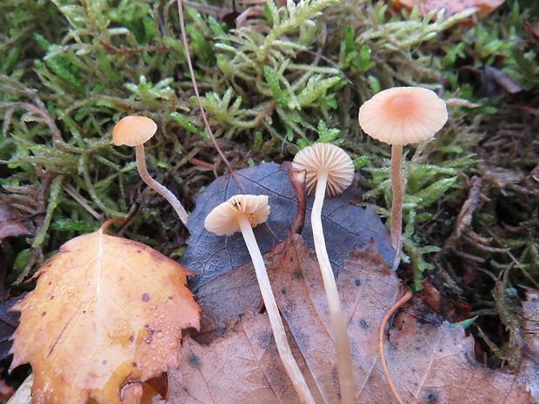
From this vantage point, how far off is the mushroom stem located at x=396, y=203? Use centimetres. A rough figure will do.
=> 12
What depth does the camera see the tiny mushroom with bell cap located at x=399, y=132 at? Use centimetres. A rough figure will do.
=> 10
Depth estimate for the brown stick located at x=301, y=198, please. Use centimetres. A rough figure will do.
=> 12
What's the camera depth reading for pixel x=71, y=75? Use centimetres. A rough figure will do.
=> 14
